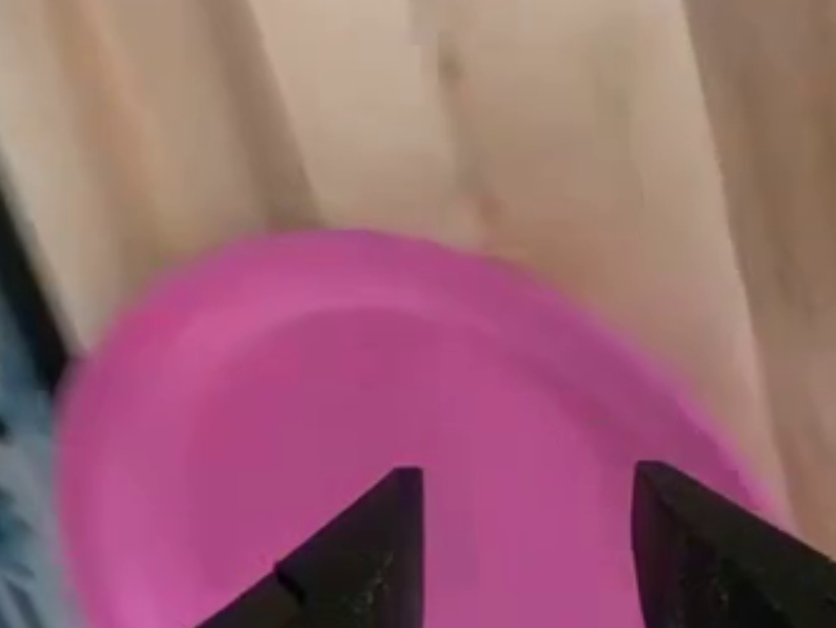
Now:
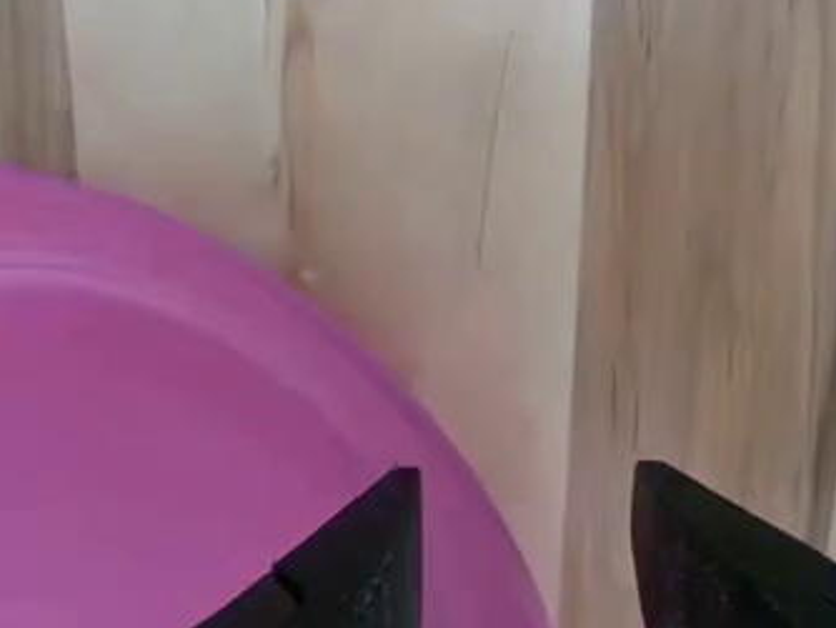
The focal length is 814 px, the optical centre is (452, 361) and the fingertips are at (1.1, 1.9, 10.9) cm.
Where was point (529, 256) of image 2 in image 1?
[679, 191]
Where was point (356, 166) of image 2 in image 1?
[520, 158]
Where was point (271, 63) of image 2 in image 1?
[436, 99]
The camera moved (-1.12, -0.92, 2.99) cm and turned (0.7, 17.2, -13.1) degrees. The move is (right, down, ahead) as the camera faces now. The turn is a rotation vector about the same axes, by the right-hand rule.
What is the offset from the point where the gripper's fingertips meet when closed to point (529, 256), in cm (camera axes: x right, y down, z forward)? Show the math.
Same point in image 1: (679, 191)
Lens distortion: small
Corrected for the turn = (679, 191) rotated by (-0.7, -17.2, 13.1) degrees = (461, 234)
Disparity in x = 461 − 529 = -68 px
Pixels from centre = 461 − 452 = 9 px
Depth = (focal length × move right − pixels from centre × move ahead) ÷ disparity = (814 × (-1.12) − 9 × 2.99) ÷ (-68) = (-911.68 − 26.91) ÷ (-68) = -938.59 ÷ (-68) = 13.8 cm
Right of the camera = (x − centre x) × depth ÷ focal length = (529 − 452) × 13.8 ÷ 814 = 1.3 cm
Down from the camera = (y − centre y) × depth ÷ focal length = (256 − 361) × 13.8 ÷ 814 = -1.8 cm
Offset = (right, down, depth) − fingertips = (1.3, -1.8, 13.8) − (1.1, 1.9, 10.9) = (0.2, -3.7, 2.9) cm
Is that point where the fingertips would close? no
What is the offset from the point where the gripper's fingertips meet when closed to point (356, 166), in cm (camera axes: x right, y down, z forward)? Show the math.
Same point in image 1: (520, 158)
Lens distortion: small
Corrected for the turn = (520, 158) rotated by (-0.7, -17.2, 13.1) degrees = (319, 159)
Disparity in x = 319 − 356 = -37 px
Pixels from centre = 319 − 452 = -133 px
Depth = (focal length × move right − pixels from centre × move ahead) ÷ disparity = (814 × (-1.12) − (-133) × 2.99) ÷ (-37) = (-911.68 − (-397.67)) ÷ (-37) = -514.01 ÷ (-37) = 13.9 cm
Right of the camera = (x − centre x) × depth ÷ focal length = (356 − 452) × 13.9 ÷ 814 = -1.6 cm
Down from the camera = (y − centre y) × depth ÷ focal length = (166 − 361) × 13.9 ÷ 814 = -3.3 cm
Offset = (right, down, depth) − fingertips = (-1.6, -3.3, 13.9) − (1.1, 1.9, 10.9) = (-2.7, -5.2, 3.0) cm
Is that point where the fingertips would close? no
